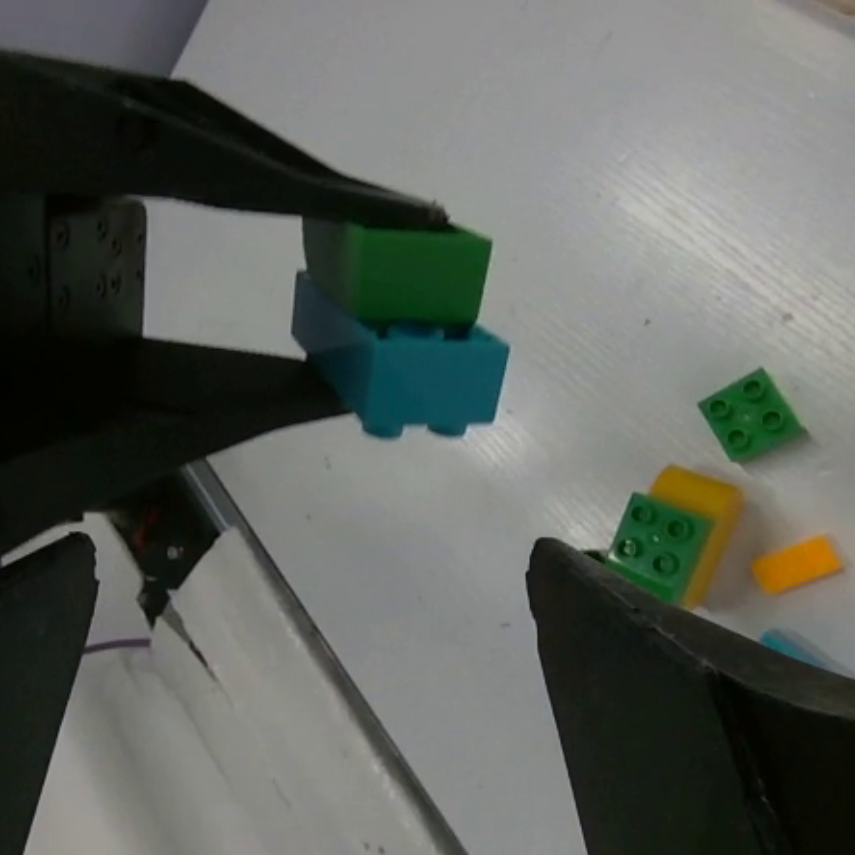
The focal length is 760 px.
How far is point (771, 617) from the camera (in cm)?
34.0
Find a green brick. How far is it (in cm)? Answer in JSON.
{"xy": [388, 274], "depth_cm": 16.6}
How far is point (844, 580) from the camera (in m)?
0.323
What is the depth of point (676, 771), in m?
0.084
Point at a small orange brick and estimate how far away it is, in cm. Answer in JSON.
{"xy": [811, 559], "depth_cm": 32.5}
